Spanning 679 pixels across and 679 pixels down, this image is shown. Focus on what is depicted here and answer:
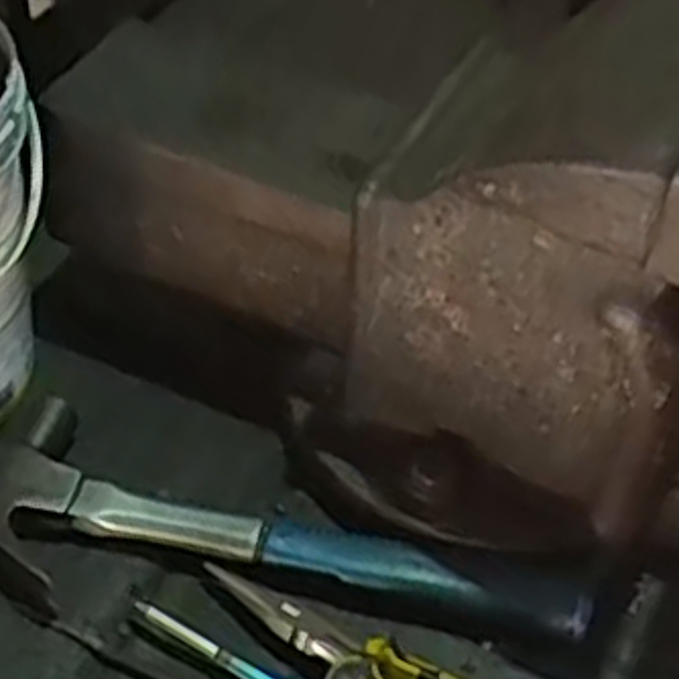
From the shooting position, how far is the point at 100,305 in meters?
0.777

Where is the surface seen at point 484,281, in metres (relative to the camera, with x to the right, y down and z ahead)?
(0.069, -0.027, 0.584)

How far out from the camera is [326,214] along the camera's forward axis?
2.089 feet

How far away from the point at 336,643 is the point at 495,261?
204 mm

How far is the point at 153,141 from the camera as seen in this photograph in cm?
66.5

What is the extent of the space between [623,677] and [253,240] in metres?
0.307

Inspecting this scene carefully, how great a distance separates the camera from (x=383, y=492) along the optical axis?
0.655 m

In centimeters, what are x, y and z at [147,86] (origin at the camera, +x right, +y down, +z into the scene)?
(-10.5, -13.5, 68.3)

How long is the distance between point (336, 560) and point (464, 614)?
7.4cm

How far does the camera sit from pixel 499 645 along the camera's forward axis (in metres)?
0.623

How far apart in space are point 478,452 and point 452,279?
0.119 metres

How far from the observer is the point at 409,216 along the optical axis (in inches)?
22.79

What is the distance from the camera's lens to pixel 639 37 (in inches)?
22.11

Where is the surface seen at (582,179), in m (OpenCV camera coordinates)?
(0.097, -0.062, 0.497)

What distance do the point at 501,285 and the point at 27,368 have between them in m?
0.311

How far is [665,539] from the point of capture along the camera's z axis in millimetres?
661

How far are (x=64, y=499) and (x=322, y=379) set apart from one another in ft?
0.557

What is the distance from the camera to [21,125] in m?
0.617
